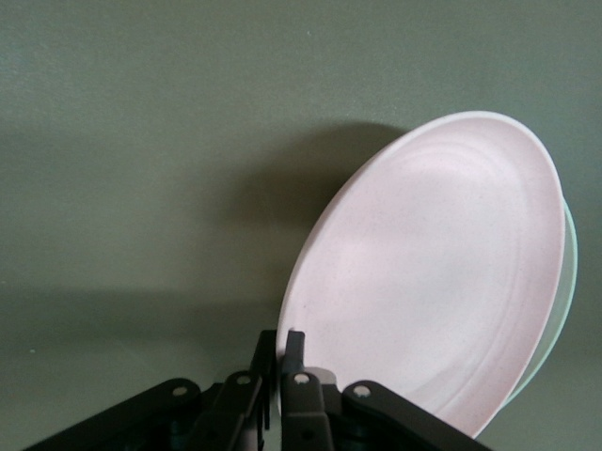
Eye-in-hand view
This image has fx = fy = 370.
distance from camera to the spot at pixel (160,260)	0.196 m
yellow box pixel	Not in frame
